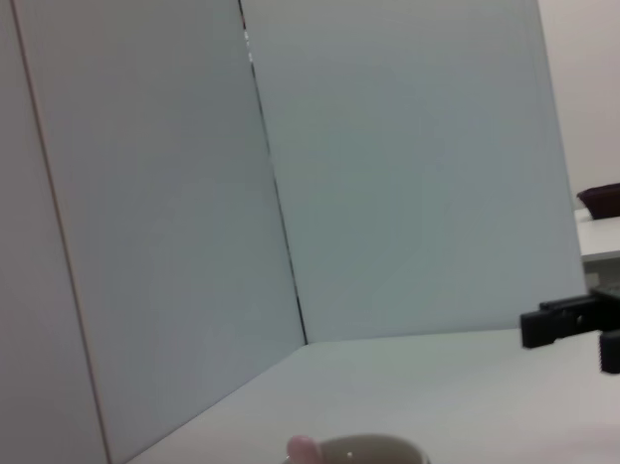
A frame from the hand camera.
(1) Tell me if the spot at pixel (x=300, y=86) is beyond 60 centimetres from the camera.
Options: Yes | No
Solution: Yes
(2) Check which of the spot at pixel (x=602, y=177) and the spot at pixel (x=50, y=383) is farther from the camera.
Options: the spot at pixel (x=50, y=383) | the spot at pixel (x=602, y=177)
Solution: the spot at pixel (x=602, y=177)
(3) Estimate depth: the spot at pixel (x=357, y=203).
Options: 86 centimetres | 130 centimetres
Solution: 86 centimetres
(4) How far off is the spot at pixel (x=24, y=322) from whoever took this picture?
Options: 194 centimetres | 100 centimetres | 52 centimetres | 375 centimetres
Solution: 52 centimetres
(5) How far into the scene is the spot at pixel (x=197, y=52), counting from the camera?
Options: 77 centimetres | 114 centimetres
Solution: 77 centimetres
(6) What's the distance from my viewpoint to the spot at pixel (x=60, y=214)?
Options: 39 centimetres | 56 centimetres
Solution: 56 centimetres
